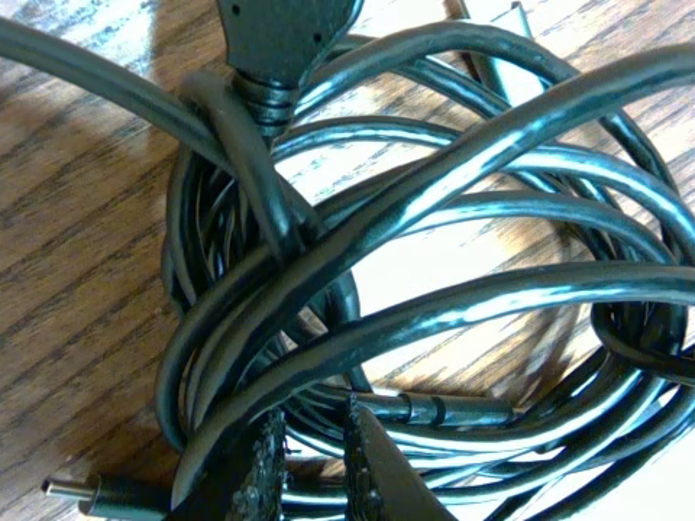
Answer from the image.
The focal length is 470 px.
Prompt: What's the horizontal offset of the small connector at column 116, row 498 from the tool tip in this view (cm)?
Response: Left 3.7 centimeters

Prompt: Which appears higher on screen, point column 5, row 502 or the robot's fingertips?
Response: The robot's fingertips

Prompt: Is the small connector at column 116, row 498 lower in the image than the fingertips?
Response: Yes

